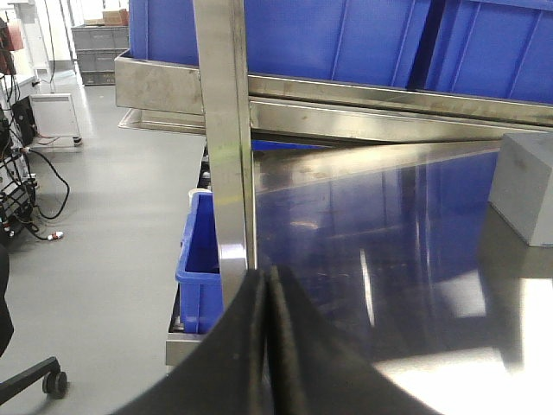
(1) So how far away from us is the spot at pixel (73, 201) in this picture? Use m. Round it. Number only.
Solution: 2.13
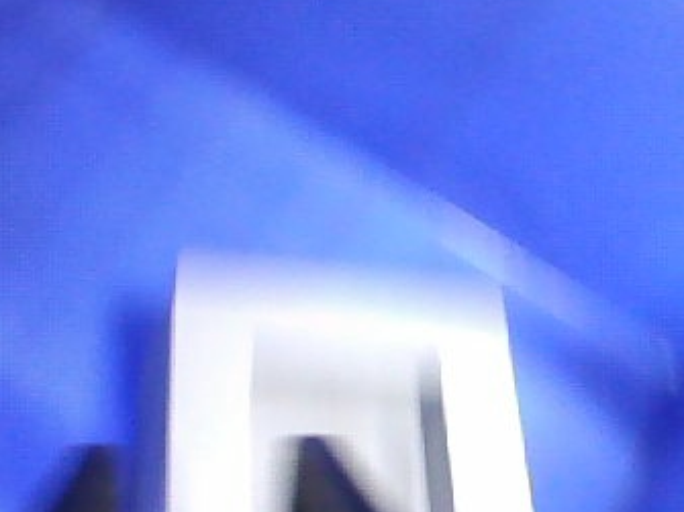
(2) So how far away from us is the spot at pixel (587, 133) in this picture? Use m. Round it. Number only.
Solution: 0.34
